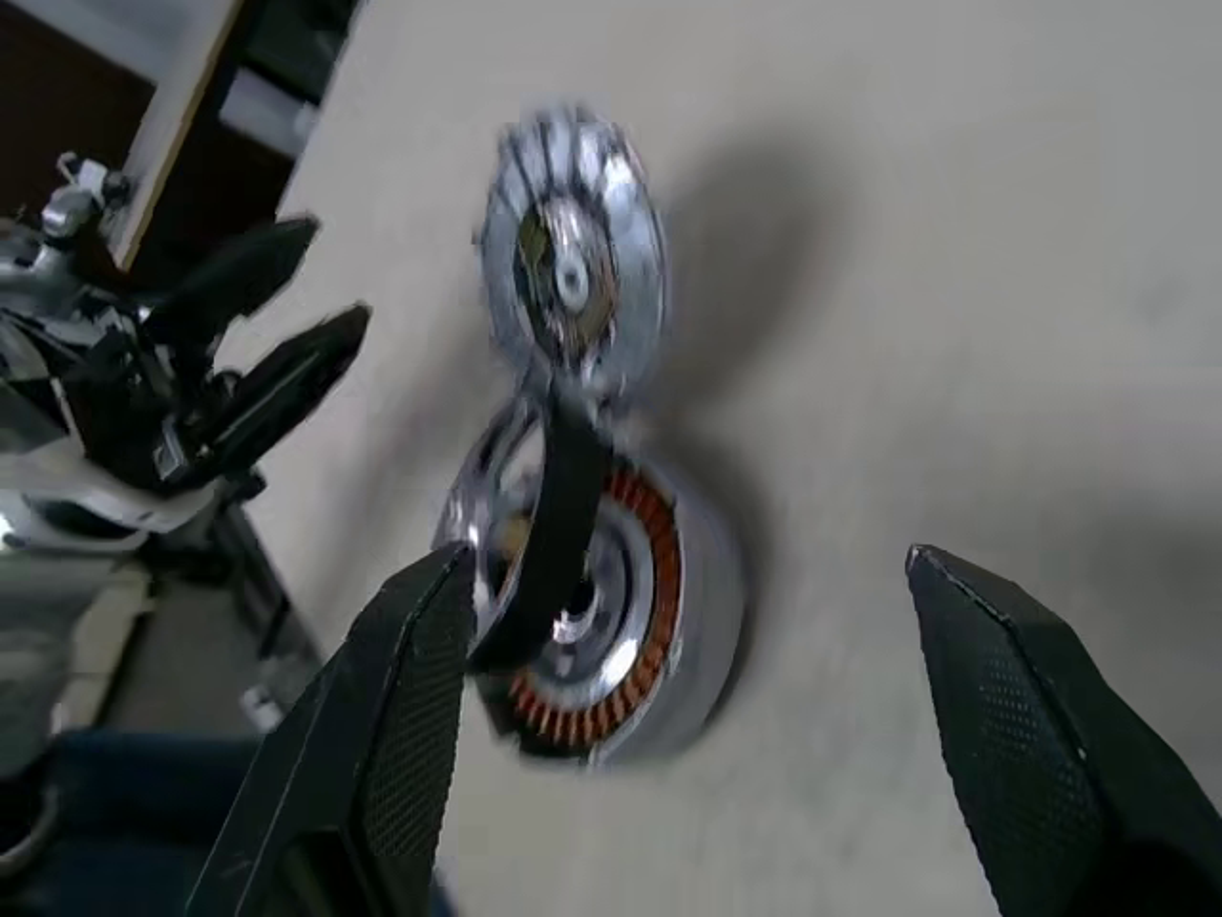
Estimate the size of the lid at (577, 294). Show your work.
Actual size ≈ 7.5 cm
Edge pixels: (556, 107), (589, 402)
Size in the image = √((589 - 556)² + (402 - 107)²) = 297 px
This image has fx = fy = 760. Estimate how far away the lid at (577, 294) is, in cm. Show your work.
Depth = focal length × actual size / size in the image = 760 × 7.5 / 297 = 19.2 cm
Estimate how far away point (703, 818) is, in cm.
17.7
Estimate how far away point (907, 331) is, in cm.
17.8
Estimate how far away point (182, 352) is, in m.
0.264
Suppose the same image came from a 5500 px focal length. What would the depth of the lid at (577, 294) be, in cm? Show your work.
Depth = focal length × actual size / size in the image = 5500 × 7.5 / 297 = 138.9 cm
